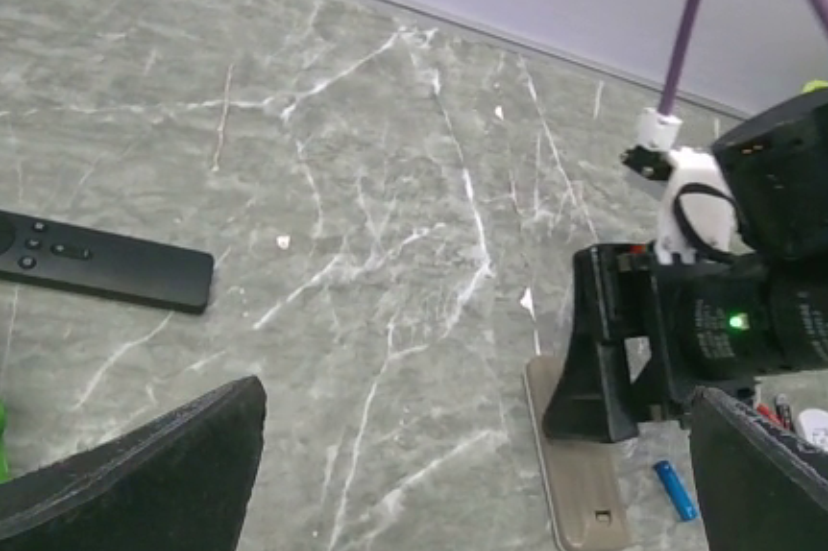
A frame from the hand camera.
<question>In comparison with the blue battery, is the remote control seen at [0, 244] positioned left or right in the photo?</question>
<answer>left</answer>
<question>Will moving the gripper forward by 15 centimetres overshoot the remote control at the fingertips? (yes/no)</question>
<answer>no</answer>
<question>To get the blue battery to the remote control, which way does it have to go in the frame: down or up?</question>
<answer>up</answer>
